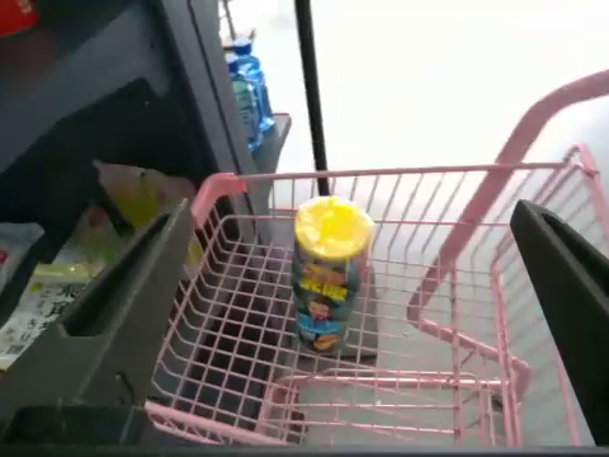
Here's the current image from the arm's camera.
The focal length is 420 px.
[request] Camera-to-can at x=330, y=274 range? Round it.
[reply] About 35 centimetres.
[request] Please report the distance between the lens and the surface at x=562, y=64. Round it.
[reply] About 197 centimetres.
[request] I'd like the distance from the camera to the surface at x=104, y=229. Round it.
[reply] About 52 centimetres.
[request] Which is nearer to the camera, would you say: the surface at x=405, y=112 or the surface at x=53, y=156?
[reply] The surface at x=53, y=156.
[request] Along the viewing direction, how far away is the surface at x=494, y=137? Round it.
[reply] About 161 centimetres.
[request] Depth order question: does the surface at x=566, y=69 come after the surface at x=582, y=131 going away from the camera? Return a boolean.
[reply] True
